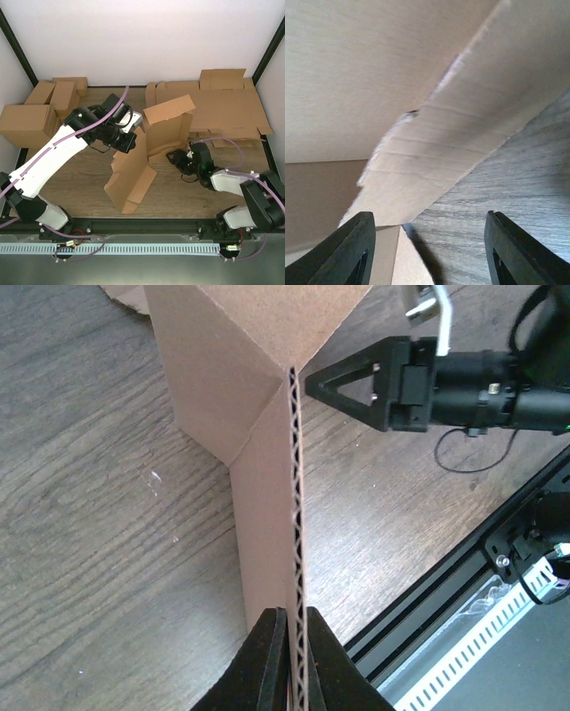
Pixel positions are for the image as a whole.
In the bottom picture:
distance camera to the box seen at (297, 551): 7.8 centimetres
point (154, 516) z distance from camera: 32.9 centimetres
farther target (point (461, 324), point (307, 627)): point (461, 324)
